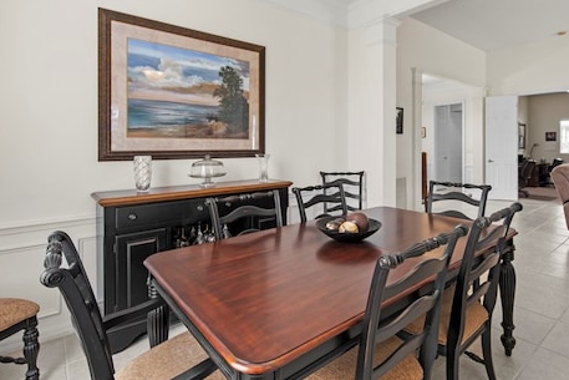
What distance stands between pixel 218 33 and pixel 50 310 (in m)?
2.47

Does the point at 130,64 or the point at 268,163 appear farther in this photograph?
the point at 268,163

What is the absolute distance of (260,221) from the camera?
2886 millimetres

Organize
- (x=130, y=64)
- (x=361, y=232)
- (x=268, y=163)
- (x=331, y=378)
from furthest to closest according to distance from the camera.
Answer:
(x=268, y=163)
(x=130, y=64)
(x=361, y=232)
(x=331, y=378)

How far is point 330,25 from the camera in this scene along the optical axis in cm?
382

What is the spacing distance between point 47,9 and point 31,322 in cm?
193

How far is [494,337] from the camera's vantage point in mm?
2161

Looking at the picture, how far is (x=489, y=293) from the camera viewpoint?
165 centimetres

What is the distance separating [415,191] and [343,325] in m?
4.30

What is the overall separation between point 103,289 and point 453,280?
209 cm

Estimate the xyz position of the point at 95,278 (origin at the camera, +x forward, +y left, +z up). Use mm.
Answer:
(2694, 1339, -622)

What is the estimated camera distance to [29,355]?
2016mm

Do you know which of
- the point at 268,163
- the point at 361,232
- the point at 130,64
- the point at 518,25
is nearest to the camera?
the point at 361,232

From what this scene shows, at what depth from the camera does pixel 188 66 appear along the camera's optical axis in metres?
2.90

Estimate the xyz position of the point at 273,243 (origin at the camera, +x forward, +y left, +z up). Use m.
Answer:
(1.78, 0.04, -0.27)

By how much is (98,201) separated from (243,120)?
143 centimetres

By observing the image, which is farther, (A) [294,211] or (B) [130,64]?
(A) [294,211]

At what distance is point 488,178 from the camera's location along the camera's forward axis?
21.6ft

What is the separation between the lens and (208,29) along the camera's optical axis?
118 inches

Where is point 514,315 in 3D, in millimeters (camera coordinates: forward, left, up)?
(2408, -1724, -934)

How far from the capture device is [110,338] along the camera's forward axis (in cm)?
231

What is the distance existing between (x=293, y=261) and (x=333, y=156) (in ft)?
8.70
